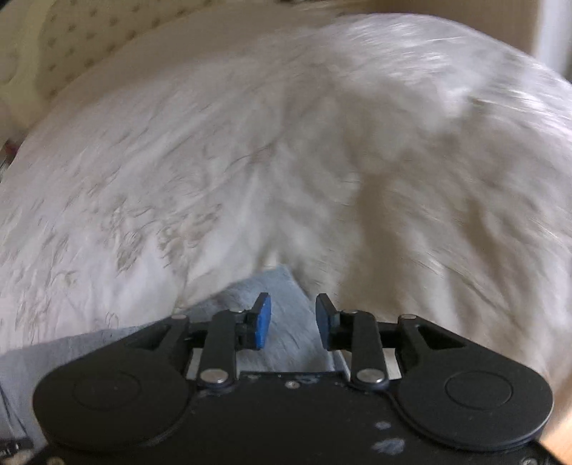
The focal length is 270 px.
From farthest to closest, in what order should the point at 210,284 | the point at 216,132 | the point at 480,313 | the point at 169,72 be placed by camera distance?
the point at 169,72 > the point at 216,132 > the point at 210,284 > the point at 480,313

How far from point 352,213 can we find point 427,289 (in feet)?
0.314

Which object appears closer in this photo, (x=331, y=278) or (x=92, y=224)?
(x=331, y=278)

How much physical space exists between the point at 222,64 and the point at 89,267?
0.524m

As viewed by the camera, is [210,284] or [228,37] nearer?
[210,284]

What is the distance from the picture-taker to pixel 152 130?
16.54 inches

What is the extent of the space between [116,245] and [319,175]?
0.903 feet

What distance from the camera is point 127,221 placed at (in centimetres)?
31.5

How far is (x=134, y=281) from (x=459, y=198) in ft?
1.163

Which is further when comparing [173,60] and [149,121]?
[173,60]

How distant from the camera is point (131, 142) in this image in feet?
1.371

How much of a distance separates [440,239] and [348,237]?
8.2cm

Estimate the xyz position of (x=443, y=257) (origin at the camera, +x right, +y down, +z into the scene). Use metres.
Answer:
(0.123, 0.015, 0.199)

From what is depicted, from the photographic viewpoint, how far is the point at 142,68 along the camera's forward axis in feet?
2.267

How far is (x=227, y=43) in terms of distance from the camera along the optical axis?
618 mm

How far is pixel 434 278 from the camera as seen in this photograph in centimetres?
19.5

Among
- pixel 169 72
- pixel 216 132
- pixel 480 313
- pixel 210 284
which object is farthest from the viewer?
pixel 169 72

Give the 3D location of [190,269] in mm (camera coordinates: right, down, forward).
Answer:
(-111, 32, 266)

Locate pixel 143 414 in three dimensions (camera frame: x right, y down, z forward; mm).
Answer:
(-32, 37, 40)

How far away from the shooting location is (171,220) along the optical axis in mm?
298

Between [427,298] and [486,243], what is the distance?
0.075m

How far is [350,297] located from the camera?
8.29 inches

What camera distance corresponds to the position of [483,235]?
7.61 inches
